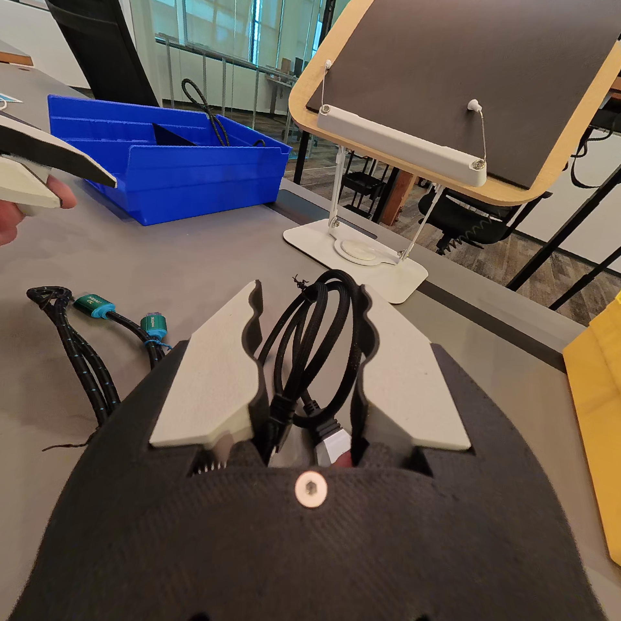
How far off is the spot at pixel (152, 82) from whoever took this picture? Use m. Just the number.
4.025
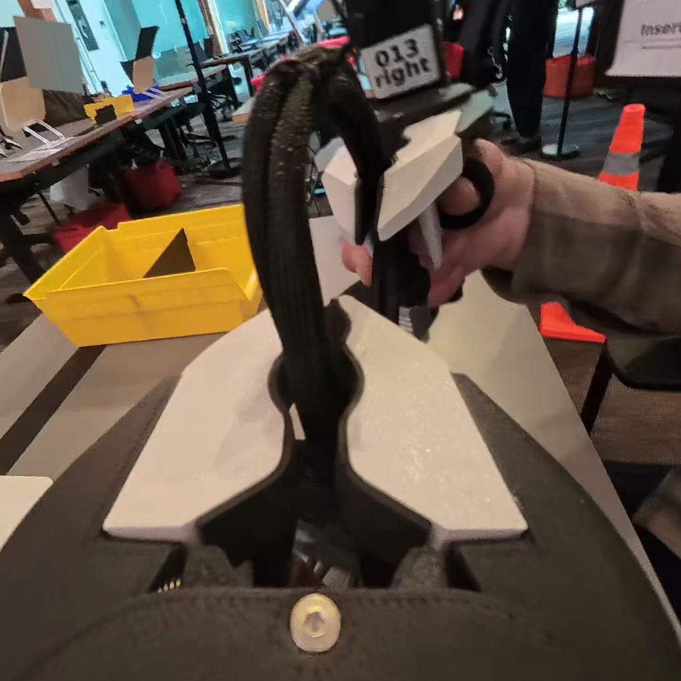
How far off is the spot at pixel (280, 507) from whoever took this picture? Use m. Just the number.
0.071
